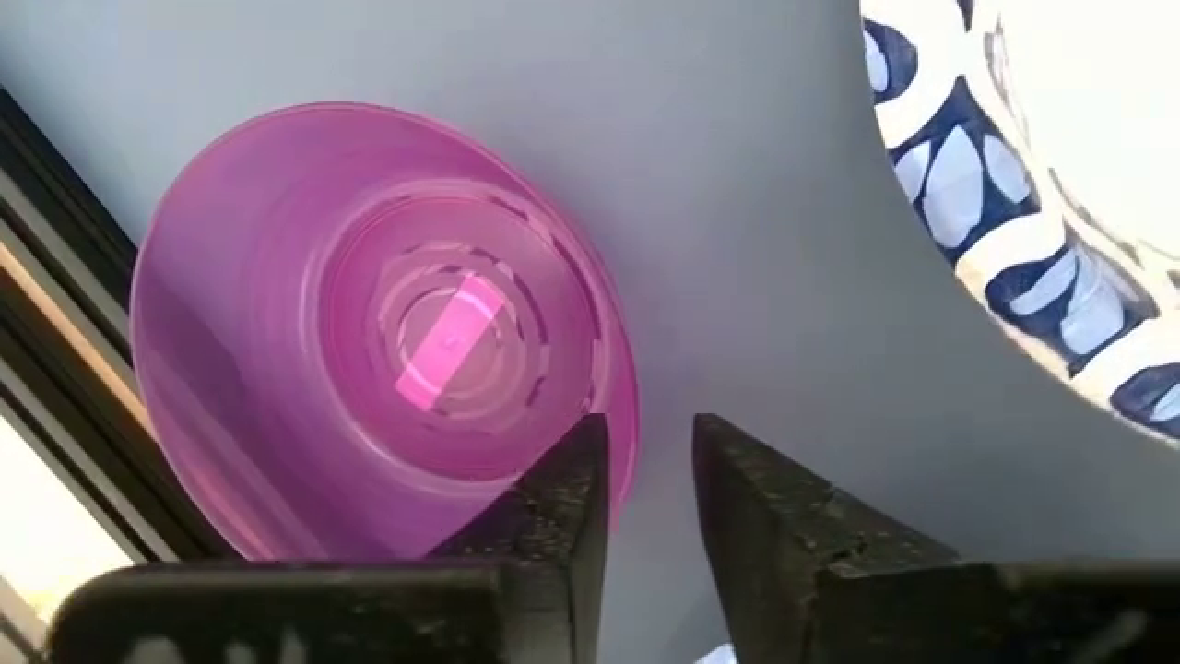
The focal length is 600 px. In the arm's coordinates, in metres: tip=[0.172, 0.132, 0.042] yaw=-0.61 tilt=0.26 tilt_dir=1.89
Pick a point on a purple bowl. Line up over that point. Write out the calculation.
Purple bowl: at (378, 332)
Going straight down, the gripper lands at: (674, 372)
Gap right in the picture ≈ -0.076 m
Gap up in the picture ≈ 0.011 m
Picture right, in the arm's axes = (cos(yaw), sin(yaw)) = (cos(-0.61), sin(-0.61)) = (0.820, -0.573)
Picture up, in the arm's axes = (-sin(yaw), cos(yaw)) = (0.573, 0.820)
Move = gap right × picture right + gap up × picture up = -0.076 × (0.820, -0.573) + 0.011 × (0.573, 0.820) = (-0.056, 0.053) m
New position = tip + move = (0.172, 0.132) + (-0.056, 0.053) = (0.116, 0.185) m
Distance to move = √((-0.056)² + 0.053²) = 0.077 m
Lined up to begin with (within 0.02 m)? 0.077 ≥ 0.02, so no
